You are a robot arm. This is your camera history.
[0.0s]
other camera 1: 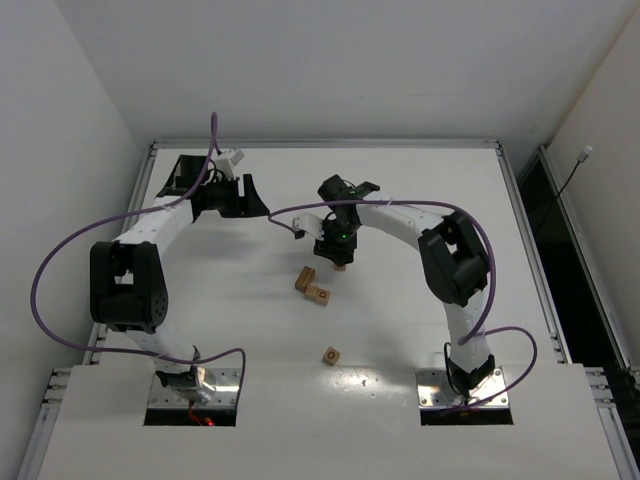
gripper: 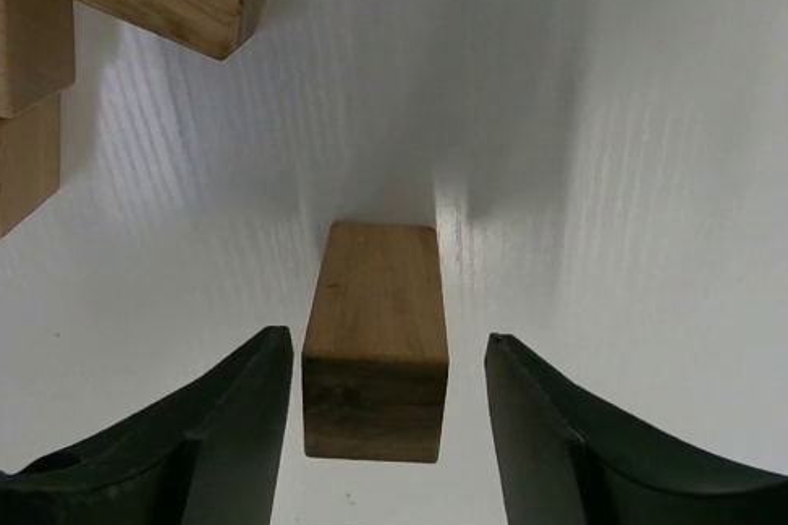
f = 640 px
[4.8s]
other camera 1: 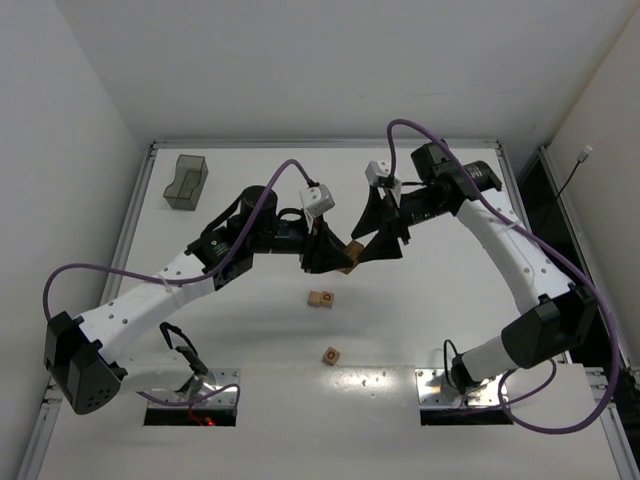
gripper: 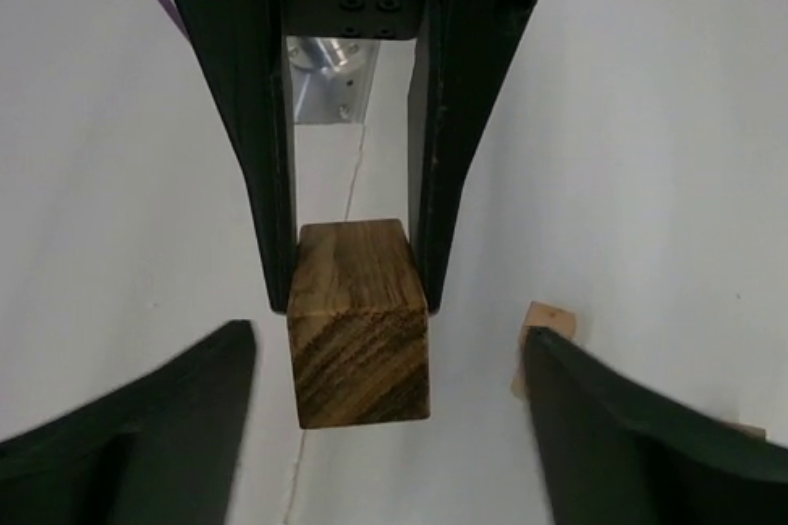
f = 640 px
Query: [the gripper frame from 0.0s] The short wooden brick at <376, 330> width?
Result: approximately 1.1 in
